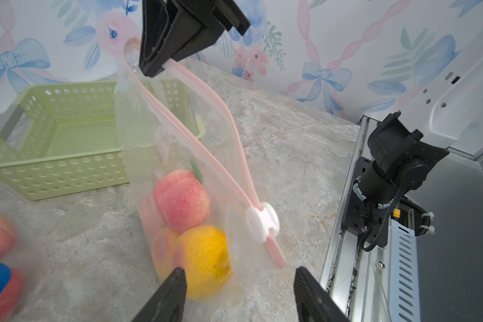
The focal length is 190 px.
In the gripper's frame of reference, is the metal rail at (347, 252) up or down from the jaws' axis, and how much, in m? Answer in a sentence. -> In the tool frame, the vertical correction needed to align with the metal rail at (347, 252) is 0.16 m down.
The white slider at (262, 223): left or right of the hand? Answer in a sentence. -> With the gripper as reference, the white slider at (262, 223) sits to the right.
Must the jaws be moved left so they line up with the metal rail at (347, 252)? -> no
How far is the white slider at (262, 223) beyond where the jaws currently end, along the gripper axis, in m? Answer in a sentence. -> Only counting the approach direction, the white slider at (262, 223) is forward of the fingertip plane by 0.02 m.
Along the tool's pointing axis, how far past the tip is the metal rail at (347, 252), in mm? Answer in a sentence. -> Measured along the approach axis, the fingertips are short of the metal rail at (347, 252) by 149 mm.
